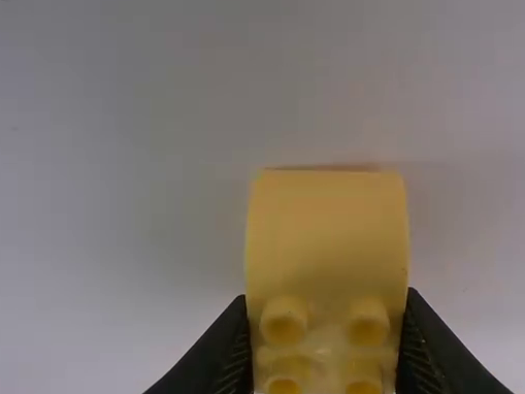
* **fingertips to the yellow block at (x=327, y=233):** 3 centimeters
